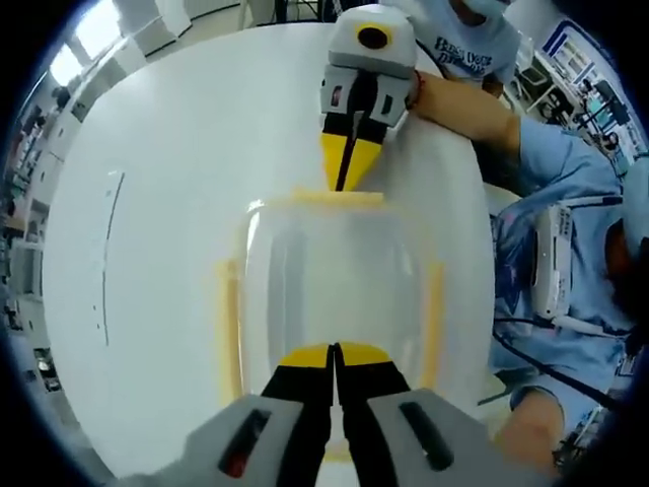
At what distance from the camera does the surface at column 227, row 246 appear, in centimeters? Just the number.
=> 20.6
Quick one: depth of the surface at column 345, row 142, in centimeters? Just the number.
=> 14.8
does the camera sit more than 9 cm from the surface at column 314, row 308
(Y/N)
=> Y
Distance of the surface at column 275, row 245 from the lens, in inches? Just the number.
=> 8.2
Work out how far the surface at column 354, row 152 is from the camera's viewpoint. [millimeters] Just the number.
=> 147
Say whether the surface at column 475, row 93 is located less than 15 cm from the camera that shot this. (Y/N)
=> N
